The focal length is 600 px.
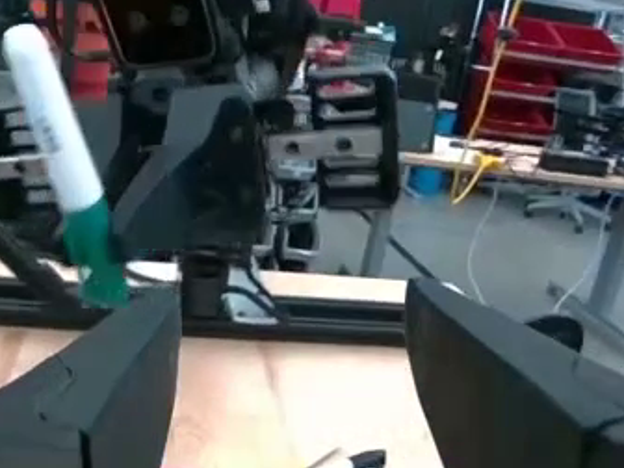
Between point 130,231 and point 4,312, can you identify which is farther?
point 4,312

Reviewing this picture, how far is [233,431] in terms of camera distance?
1.628ft

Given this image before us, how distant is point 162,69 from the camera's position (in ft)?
0.825

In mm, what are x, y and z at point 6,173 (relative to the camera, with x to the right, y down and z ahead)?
(-137, -27, 252)

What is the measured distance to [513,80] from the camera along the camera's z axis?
15.949 ft

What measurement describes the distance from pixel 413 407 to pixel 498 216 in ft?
13.338

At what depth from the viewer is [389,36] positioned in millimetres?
4717

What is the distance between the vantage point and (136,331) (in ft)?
0.262

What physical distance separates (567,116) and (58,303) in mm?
4430

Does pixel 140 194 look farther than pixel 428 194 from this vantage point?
No

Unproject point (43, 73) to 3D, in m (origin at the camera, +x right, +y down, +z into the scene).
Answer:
(-0.069, -0.041, 0.145)

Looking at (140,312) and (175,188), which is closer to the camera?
(140,312)

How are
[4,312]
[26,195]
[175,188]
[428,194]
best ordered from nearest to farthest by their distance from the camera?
[175,188] → [26,195] → [4,312] → [428,194]

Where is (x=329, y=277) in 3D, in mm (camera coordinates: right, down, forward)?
(20, 56, 802)

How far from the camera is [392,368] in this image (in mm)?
640

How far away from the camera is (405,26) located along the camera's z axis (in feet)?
15.902

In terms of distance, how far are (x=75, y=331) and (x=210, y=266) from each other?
5.98 inches

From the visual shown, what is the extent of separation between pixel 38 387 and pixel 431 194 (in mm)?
4489

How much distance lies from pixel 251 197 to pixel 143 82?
0.071 m

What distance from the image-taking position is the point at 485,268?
342.5 centimetres

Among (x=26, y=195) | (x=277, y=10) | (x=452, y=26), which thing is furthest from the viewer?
(x=452, y=26)

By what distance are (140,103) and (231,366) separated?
0.385 m

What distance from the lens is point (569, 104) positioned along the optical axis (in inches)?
176.35
